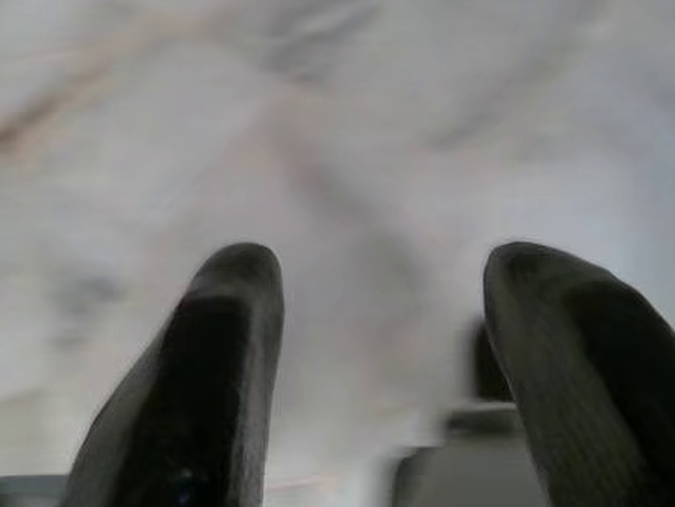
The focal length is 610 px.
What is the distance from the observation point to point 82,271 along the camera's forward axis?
740 millimetres

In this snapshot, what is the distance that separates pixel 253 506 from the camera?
72mm

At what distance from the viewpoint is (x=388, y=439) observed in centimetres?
60.9

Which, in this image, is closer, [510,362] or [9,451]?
[510,362]

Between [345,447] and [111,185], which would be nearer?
[345,447]

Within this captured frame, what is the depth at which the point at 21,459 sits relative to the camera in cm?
73.9

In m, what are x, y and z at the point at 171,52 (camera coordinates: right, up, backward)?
(-0.207, 0.251, -0.744)

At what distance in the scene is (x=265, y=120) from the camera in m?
0.728

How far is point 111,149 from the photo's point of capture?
74.5 centimetres

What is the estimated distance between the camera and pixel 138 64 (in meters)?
0.748

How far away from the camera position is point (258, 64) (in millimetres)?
734

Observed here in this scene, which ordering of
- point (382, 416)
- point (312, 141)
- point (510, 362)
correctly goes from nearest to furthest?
point (510, 362)
point (382, 416)
point (312, 141)

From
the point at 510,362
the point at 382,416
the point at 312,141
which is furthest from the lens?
the point at 312,141

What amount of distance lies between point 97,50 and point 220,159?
22.1 centimetres

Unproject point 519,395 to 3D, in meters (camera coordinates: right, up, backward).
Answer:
(0.026, -0.020, -0.088)

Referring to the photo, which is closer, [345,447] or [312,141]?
[345,447]

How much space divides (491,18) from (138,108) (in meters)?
0.445

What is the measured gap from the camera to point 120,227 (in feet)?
2.418

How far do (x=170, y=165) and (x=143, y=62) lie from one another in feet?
0.455

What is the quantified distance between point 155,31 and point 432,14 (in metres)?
0.344

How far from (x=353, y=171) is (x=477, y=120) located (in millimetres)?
150

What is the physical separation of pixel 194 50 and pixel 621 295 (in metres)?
0.743

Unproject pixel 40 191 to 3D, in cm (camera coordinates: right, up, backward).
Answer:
(-37.8, 7.8, -75.5)
